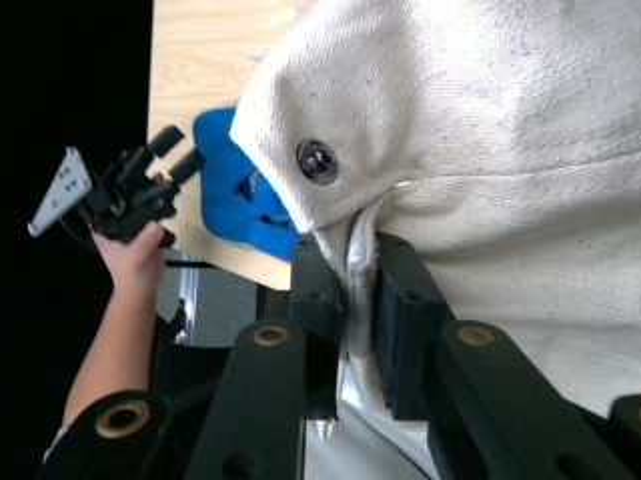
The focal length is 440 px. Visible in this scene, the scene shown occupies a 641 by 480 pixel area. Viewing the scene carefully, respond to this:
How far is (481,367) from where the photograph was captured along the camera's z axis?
0.209ft

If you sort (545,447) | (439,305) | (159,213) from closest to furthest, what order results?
(545,447), (439,305), (159,213)

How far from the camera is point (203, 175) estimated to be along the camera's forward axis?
570 mm

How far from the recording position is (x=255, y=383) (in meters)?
0.062

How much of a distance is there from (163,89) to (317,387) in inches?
24.37

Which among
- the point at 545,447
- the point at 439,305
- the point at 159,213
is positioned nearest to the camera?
the point at 545,447

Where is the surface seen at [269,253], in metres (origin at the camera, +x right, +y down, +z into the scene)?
(-0.060, 0.015, 0.506)

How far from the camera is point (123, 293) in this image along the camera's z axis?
19.54 inches

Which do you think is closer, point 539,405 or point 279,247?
point 539,405

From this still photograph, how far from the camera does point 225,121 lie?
520mm

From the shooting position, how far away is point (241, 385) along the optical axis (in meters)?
0.061

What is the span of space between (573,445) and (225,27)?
56.6cm

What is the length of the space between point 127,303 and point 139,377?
9.5cm

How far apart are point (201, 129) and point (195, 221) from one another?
0.430 ft

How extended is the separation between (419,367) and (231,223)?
0.495 m

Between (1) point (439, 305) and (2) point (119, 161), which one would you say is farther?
(2) point (119, 161)

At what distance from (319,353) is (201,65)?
55.5 centimetres

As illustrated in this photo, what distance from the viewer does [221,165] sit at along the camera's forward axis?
0.547 meters

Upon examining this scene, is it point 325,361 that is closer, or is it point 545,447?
point 545,447

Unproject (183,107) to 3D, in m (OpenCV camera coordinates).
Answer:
(-0.187, -0.182, 0.587)

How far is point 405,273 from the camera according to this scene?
86mm

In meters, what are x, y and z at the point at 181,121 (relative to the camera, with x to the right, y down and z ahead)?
(-0.191, -0.164, 0.593)

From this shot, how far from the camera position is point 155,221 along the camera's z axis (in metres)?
0.461
